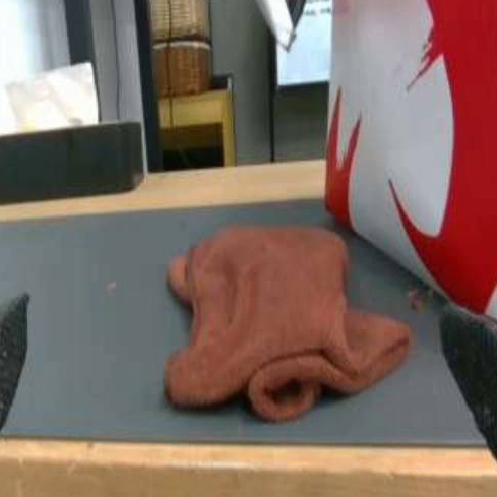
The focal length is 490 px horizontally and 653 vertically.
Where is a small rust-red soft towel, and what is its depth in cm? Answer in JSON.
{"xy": [278, 335], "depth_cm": 23.2}
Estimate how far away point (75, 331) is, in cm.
33.8
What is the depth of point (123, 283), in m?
0.41
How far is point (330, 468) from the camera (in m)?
0.21
